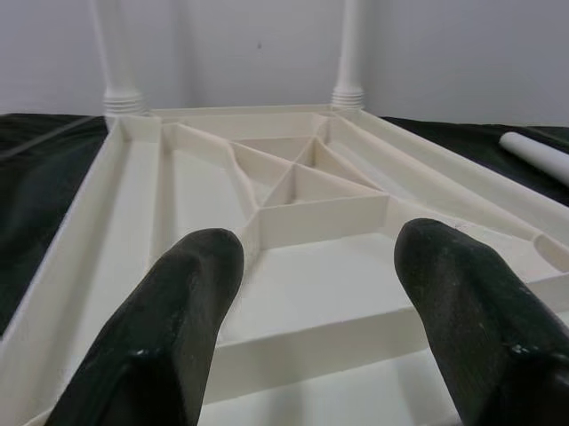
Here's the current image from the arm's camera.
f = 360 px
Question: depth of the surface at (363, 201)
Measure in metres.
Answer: 0.281 metres

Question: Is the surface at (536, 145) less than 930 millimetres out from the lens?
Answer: yes

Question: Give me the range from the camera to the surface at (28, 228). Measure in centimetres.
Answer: 26.9 centimetres

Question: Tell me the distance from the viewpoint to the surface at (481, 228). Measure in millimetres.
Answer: 251 millimetres

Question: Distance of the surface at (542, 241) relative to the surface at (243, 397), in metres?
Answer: 0.195 metres

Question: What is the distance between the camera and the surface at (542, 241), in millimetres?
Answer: 218 millimetres

